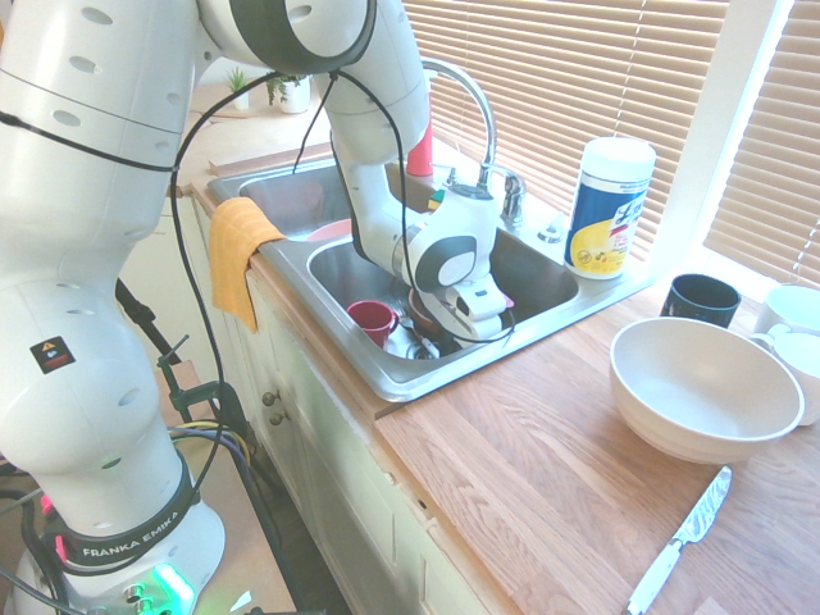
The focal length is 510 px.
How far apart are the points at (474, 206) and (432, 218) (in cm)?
6.1
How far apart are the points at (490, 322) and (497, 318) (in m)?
0.016
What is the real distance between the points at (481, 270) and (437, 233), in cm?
12.5
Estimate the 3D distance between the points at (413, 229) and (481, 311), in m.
0.164
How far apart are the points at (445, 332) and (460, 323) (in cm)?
7.6
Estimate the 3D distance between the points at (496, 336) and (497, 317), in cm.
3.0
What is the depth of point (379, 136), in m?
0.502
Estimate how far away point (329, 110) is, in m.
0.509
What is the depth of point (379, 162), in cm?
54.1
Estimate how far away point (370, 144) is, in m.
0.512
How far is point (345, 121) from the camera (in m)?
0.499
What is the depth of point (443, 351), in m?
0.902
